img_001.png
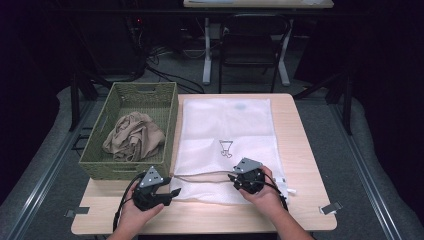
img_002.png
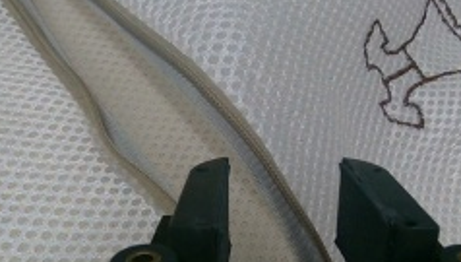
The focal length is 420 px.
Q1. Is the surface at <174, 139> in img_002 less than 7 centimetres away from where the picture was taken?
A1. no

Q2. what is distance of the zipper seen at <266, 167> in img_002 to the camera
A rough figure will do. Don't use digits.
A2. thirteen centimetres

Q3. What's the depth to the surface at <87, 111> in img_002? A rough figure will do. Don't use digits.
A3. sixteen centimetres

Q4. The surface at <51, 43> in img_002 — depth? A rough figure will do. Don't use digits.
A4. seventeen centimetres

